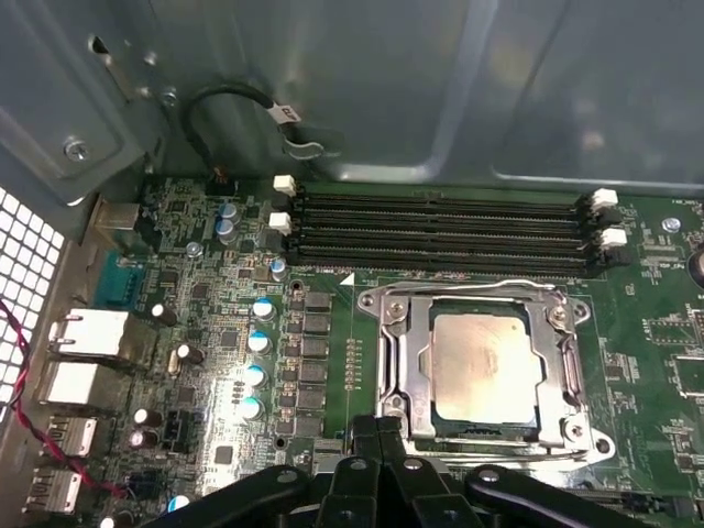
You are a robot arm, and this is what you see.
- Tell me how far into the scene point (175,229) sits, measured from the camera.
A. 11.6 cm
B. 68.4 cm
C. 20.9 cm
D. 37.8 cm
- C
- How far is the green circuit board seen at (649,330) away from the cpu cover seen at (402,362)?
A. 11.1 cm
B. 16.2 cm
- A
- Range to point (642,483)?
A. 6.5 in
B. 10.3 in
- A
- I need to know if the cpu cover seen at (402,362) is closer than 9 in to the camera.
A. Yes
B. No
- A
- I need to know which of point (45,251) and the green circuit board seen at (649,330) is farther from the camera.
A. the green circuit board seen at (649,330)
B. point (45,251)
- A
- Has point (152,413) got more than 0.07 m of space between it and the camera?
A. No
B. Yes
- B
